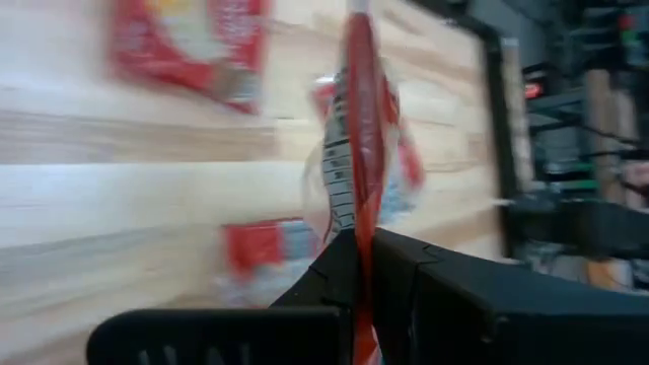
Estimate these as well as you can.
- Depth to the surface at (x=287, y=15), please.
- About 0.277 m from the camera.
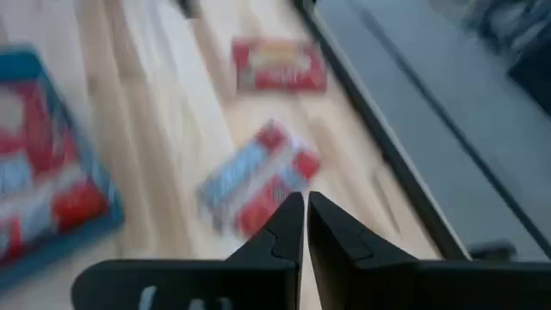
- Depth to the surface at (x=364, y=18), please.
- About 2.198 m from the camera.
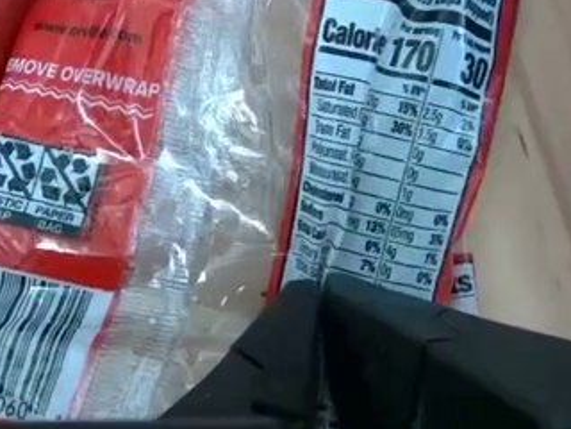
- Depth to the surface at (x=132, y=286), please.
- About 0.104 m from the camera.
